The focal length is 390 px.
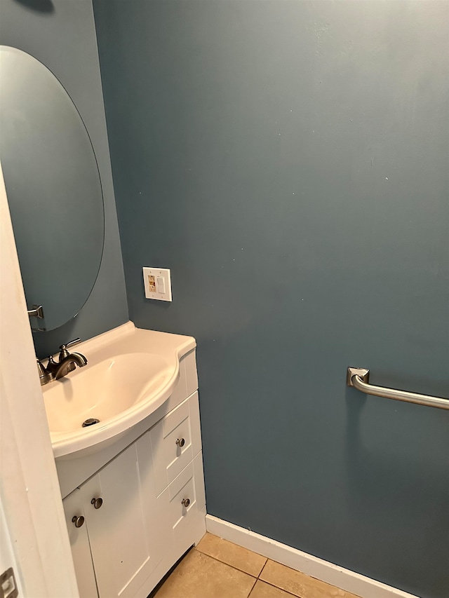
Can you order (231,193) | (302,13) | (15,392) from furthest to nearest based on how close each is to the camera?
(231,193) > (302,13) > (15,392)

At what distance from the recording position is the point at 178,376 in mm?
1325

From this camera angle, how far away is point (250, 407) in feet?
4.68

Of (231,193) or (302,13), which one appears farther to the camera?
(231,193)

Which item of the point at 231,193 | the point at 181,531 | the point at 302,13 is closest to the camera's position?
the point at 302,13

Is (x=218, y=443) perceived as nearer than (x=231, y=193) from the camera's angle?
No

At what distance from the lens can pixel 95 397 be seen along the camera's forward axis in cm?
128

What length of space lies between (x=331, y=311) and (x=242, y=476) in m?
0.78

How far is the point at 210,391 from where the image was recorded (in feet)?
4.91

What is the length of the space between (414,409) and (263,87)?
1.03 m

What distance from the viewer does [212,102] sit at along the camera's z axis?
4.02ft

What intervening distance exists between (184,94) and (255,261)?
59 centimetres

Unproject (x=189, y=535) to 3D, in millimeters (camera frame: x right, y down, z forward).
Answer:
(-138, 939, 1552)

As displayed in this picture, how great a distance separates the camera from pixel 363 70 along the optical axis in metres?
1.00

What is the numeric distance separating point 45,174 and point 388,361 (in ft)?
3.92

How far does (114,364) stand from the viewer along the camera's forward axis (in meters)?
1.35

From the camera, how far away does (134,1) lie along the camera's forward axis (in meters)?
1.26

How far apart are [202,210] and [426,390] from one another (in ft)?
2.89

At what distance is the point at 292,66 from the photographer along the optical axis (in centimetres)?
108

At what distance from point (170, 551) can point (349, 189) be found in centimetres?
139

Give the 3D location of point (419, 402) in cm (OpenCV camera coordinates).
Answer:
(53, 28, 107)

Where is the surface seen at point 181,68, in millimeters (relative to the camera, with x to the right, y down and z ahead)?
(-138, -736, 1249)

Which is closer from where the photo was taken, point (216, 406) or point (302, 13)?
point (302, 13)
